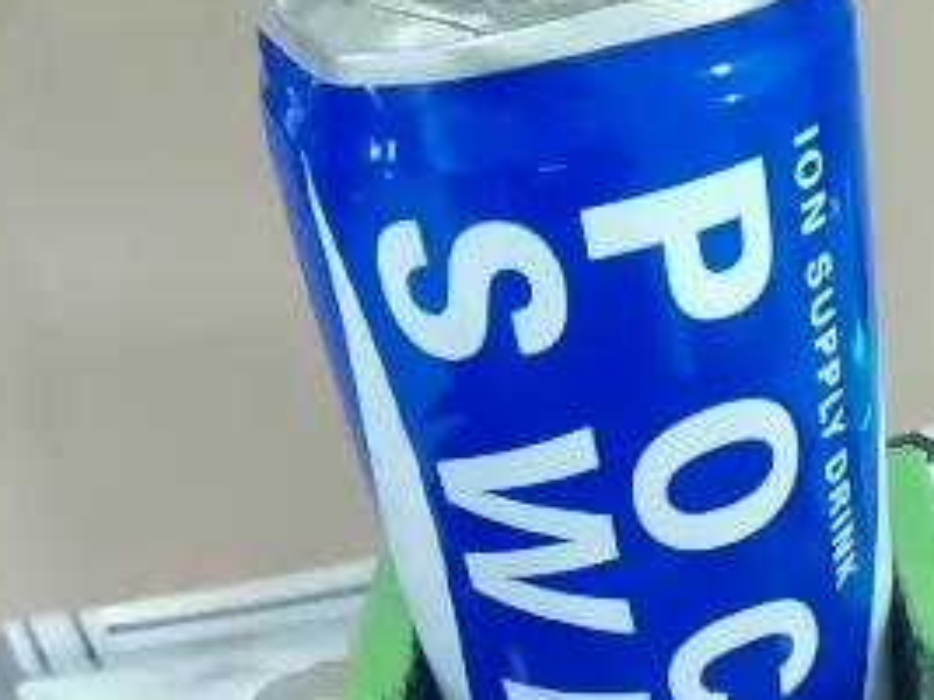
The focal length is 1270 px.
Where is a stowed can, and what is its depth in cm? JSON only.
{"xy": [564, 113], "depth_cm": 9.2}
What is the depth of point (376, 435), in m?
0.107
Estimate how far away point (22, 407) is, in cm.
41.2
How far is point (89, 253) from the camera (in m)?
0.403
